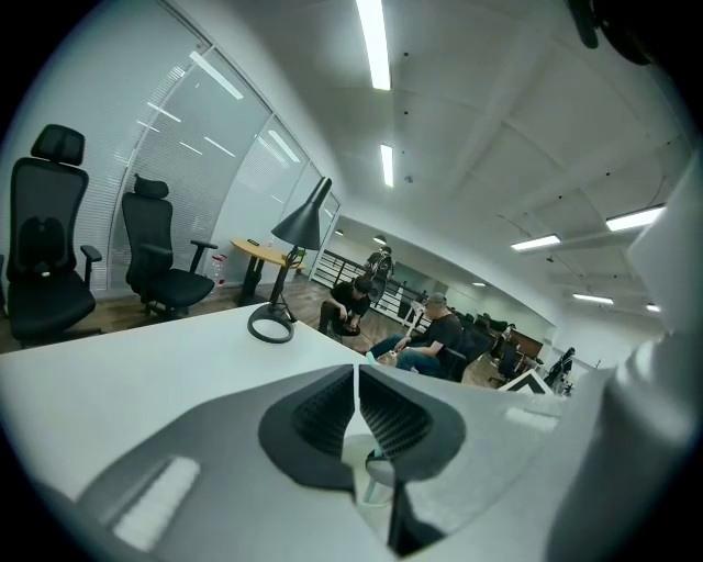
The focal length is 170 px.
Between the surface at (253, 304) and the surface at (315, 193), which is nearer the lens?
the surface at (315, 193)

Need to know the nearer one: the surface at (260, 231) or the surface at (216, 268).
the surface at (216, 268)

Depth comparison between the surface at (480, 304) and the surface at (221, 245): which is farther?
the surface at (480, 304)

